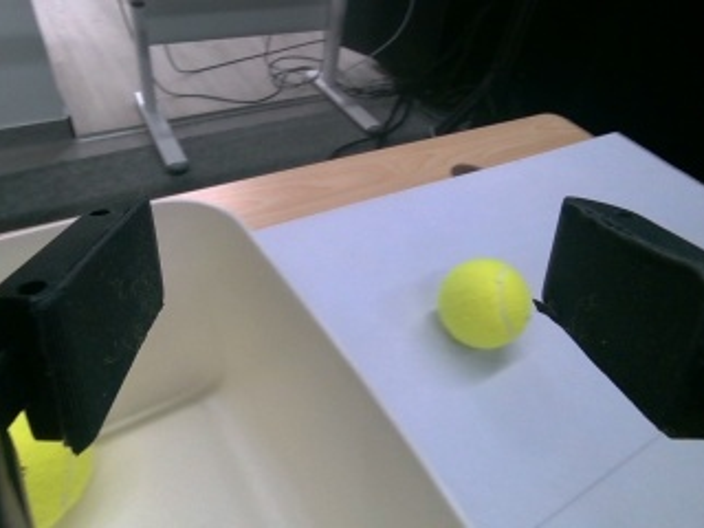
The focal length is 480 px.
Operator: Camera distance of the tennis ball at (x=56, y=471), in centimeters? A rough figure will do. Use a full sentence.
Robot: Seen from the camera, the tennis ball at (x=56, y=471) lies at a depth of 22 centimeters.
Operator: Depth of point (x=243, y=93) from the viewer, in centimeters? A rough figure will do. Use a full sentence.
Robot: The estimated depth of point (x=243, y=93) from the camera is 198 centimeters.
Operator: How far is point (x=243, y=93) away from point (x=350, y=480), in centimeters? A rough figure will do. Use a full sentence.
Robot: The Euclidean distance from point (x=243, y=93) to point (x=350, y=480) measures 201 centimeters.
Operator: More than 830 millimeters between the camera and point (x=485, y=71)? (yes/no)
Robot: yes
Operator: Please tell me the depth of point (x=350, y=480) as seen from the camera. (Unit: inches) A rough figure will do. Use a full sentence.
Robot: Point (x=350, y=480) appears at a camera distance of 8 inches.
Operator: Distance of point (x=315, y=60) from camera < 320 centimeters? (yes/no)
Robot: yes
